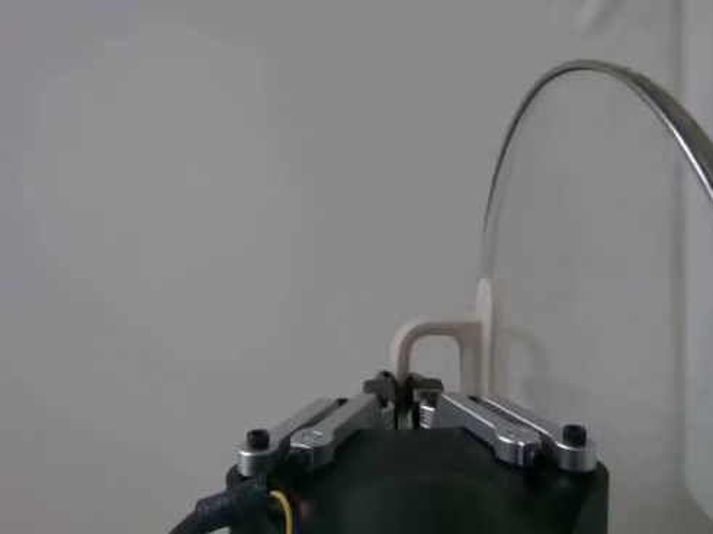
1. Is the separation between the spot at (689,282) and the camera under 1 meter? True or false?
True
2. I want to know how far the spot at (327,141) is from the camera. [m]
It's roughly 0.537 meters from the lens.
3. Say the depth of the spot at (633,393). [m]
Approximately 0.518 meters.
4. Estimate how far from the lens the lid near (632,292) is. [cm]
Roughly 51.1 centimeters from the viewpoint.
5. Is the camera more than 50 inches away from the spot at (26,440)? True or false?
False
